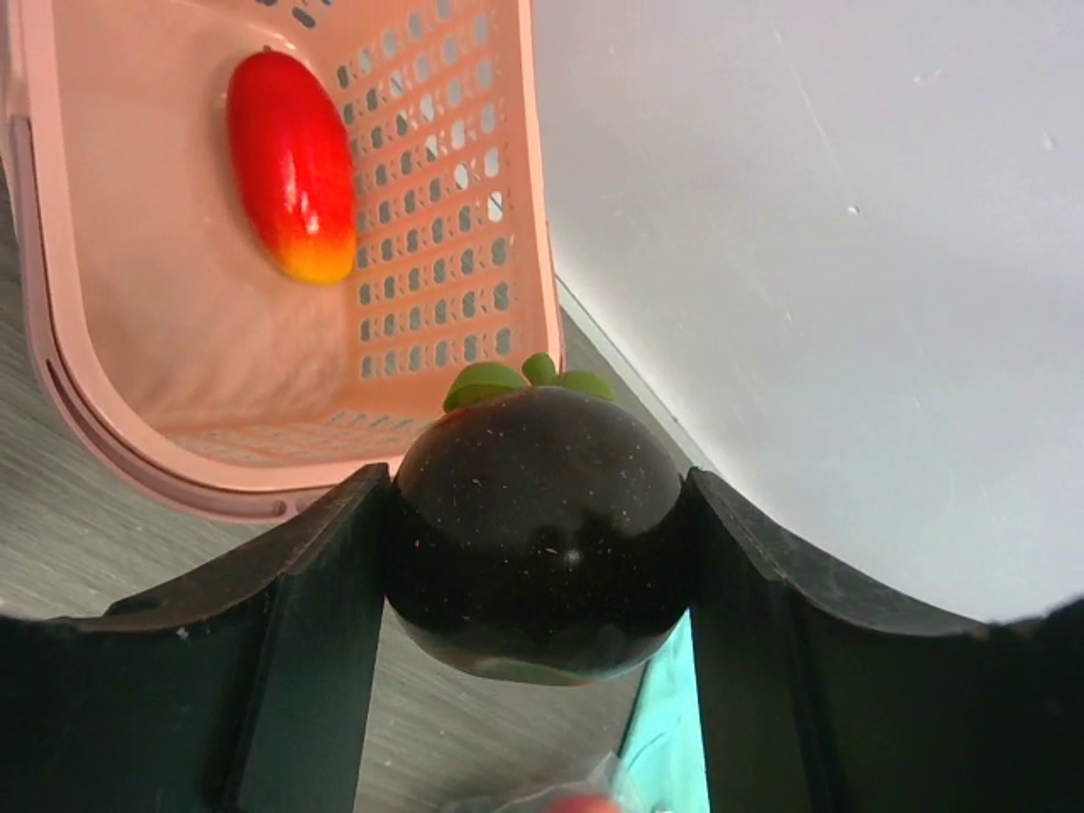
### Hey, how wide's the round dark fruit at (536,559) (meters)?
0.058 m

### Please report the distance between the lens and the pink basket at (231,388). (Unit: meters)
0.363 m

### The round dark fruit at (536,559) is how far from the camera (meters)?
0.109 m

